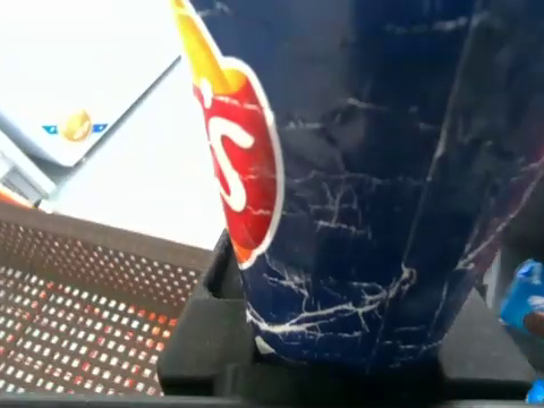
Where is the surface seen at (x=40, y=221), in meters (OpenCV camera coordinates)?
(-0.196, 0.015, 0.322)

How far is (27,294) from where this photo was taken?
1.152 ft

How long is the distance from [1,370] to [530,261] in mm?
624

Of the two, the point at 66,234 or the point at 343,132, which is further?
the point at 66,234

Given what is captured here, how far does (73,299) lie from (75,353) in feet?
0.158

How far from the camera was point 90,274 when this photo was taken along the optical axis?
319 millimetres

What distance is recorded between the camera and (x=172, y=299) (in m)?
0.301

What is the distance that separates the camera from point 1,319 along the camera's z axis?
34.5 centimetres

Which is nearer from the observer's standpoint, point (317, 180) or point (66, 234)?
point (317, 180)

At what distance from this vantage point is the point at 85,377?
0.990 feet

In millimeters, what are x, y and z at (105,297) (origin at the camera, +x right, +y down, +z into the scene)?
(-146, 83, 333)

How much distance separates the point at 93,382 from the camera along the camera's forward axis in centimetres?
30.0

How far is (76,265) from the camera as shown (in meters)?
0.319

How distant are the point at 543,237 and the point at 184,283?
1.599 feet

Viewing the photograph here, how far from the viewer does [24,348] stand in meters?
0.324

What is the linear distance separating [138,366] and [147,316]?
1.57 inches

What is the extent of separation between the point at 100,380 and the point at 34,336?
7.9 centimetres

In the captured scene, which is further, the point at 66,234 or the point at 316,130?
the point at 66,234

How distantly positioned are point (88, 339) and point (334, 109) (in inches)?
13.64

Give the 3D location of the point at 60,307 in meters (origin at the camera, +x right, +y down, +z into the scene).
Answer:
(-0.188, 0.093, 0.338)

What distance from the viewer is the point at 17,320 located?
34.1 cm
